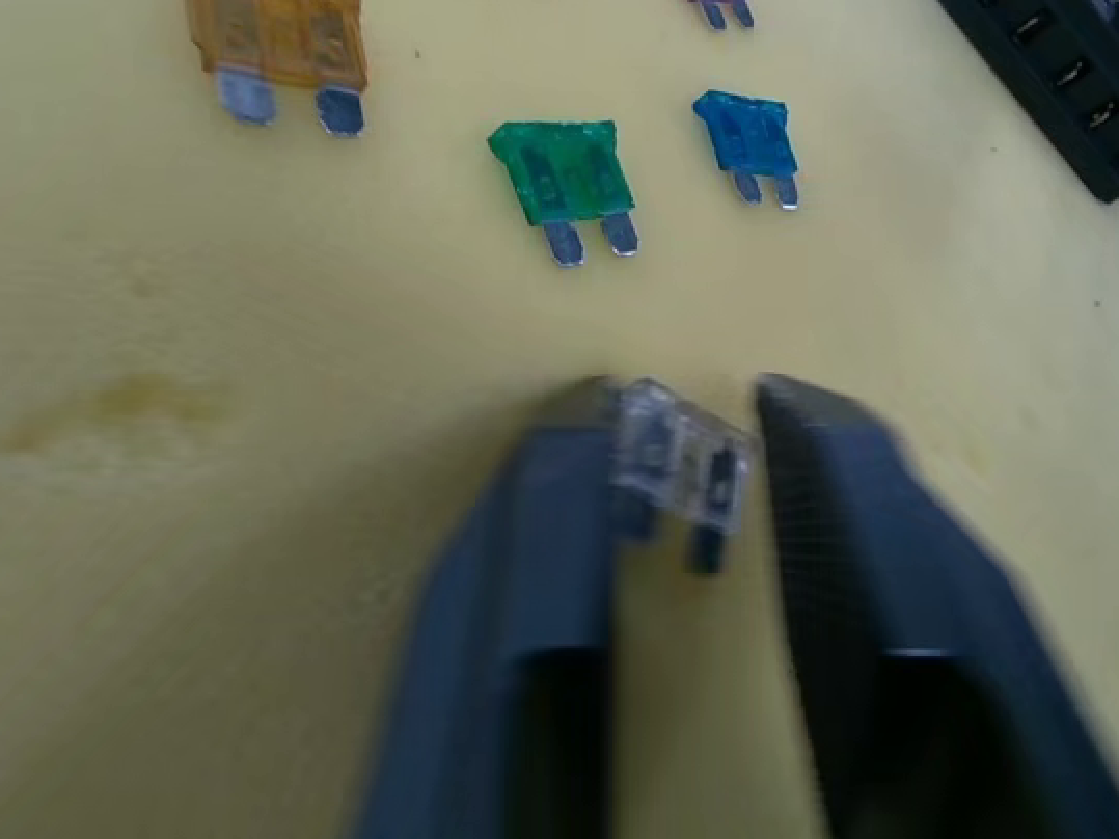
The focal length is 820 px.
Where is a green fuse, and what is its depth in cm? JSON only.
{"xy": [563, 169], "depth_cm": 11.5}
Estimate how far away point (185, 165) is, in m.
0.086
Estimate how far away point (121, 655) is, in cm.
6.8
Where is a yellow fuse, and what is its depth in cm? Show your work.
Position in the image: (268, 28)
Endpoints: (189, 30), (364, 55)
Size in pixels = √((364 - 189)² + (55 - 30)²) = 177 px
Physical size ≈ 2.0 cm
Depth = focal length · physical size / size in pixels = 820 · 2.0 / 177 = 9.3 cm
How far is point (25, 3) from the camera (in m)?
0.084
